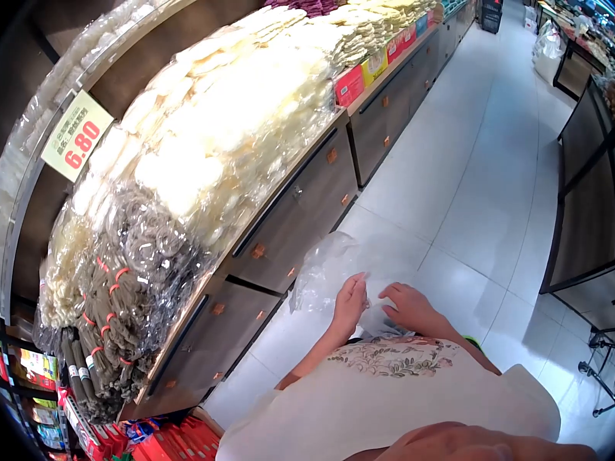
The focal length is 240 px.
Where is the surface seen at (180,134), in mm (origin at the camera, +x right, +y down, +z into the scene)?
(-471, -346, 725)

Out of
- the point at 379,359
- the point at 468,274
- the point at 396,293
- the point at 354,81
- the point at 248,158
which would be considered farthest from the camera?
the point at 468,274

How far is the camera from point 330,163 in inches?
39.47

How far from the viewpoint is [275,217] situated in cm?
87.7

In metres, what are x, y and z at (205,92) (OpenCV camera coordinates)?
(-0.399, -0.520, 0.734)

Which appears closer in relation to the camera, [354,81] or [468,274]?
[354,81]

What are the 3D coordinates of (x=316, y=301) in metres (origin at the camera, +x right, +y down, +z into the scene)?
(0.019, 0.162, 0.527)

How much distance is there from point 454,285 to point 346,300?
1088mm

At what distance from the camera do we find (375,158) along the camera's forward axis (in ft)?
4.506

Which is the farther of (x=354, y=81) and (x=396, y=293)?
(x=354, y=81)

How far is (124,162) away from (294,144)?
2.097 ft

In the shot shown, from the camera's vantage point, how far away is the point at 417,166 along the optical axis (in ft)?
4.744

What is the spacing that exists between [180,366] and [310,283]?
767mm

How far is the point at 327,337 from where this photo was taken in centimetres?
39.1

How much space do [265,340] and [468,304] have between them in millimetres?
1203

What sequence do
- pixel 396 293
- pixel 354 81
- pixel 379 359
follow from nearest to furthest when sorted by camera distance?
pixel 379 359
pixel 396 293
pixel 354 81

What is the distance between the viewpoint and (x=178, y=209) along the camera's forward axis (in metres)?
0.622

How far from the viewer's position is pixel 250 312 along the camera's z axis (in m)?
1.083

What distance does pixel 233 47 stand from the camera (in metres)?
0.713

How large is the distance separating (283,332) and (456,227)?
1.205 meters

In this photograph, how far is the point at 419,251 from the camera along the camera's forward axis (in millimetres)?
1290

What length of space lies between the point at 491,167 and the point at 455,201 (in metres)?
0.500

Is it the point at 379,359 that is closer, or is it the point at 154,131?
the point at 379,359
